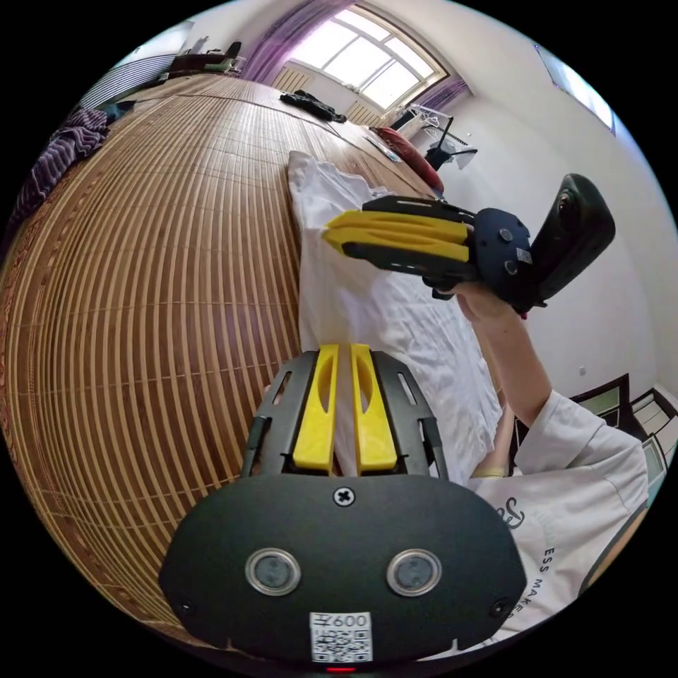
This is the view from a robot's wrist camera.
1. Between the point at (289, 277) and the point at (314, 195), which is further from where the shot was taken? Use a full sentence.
Between the point at (289, 277) and the point at (314, 195), the one that lies farther from the camera is the point at (314, 195).
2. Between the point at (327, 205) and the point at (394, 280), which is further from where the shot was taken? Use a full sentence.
Between the point at (327, 205) and the point at (394, 280), the one that lies farther from the camera is the point at (394, 280).
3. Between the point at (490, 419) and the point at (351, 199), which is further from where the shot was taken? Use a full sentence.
Between the point at (490, 419) and the point at (351, 199), the one that lies farther from the camera is the point at (490, 419).
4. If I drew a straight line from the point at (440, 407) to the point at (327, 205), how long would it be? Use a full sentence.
The direct distance between the point at (440, 407) and the point at (327, 205) works out to 30.1 in.
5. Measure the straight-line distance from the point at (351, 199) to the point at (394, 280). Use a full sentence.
The straight-line distance between the point at (351, 199) and the point at (394, 280) is 16.0 in.
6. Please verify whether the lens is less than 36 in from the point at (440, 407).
Yes.
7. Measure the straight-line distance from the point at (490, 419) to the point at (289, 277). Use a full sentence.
The actual distance between the point at (490, 419) and the point at (289, 277) is close to 47.9 in.
